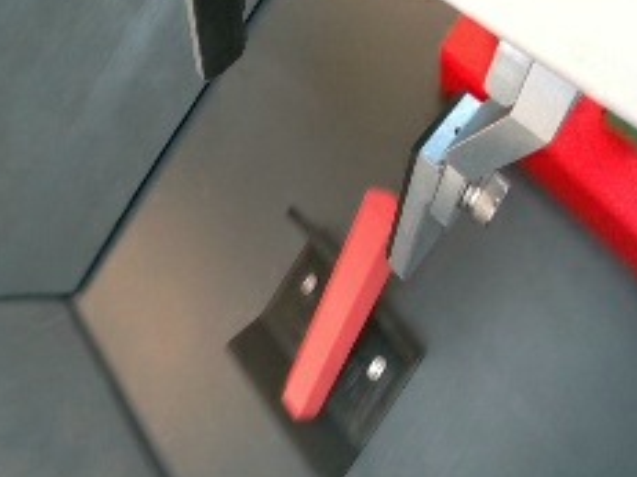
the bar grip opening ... 1.3 inches
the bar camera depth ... 11.1 inches
